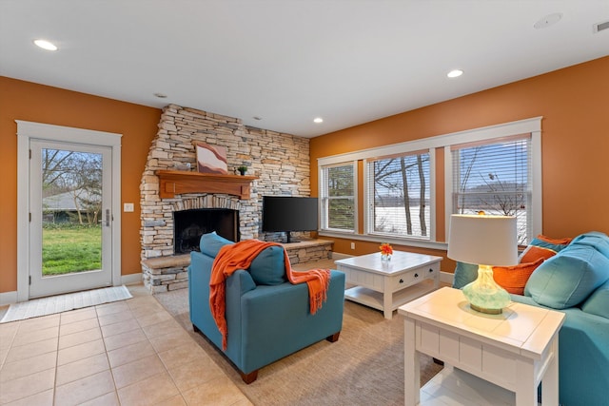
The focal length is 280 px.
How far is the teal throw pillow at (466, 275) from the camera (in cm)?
231.8
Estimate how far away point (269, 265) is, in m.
2.00
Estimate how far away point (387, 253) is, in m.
3.45
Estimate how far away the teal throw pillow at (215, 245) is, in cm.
247.1
